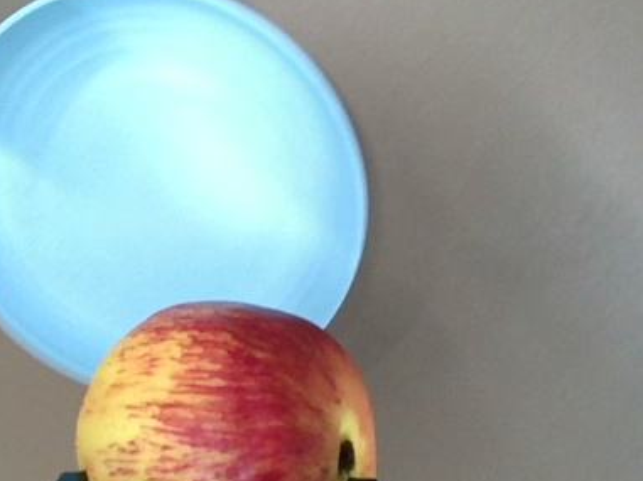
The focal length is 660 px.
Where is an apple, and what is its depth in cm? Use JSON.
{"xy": [226, 427], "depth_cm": 13.3}
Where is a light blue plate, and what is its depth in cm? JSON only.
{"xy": [147, 154], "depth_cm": 30.7}
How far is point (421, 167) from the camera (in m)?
0.30
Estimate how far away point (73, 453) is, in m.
0.40
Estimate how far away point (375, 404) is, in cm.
36.1
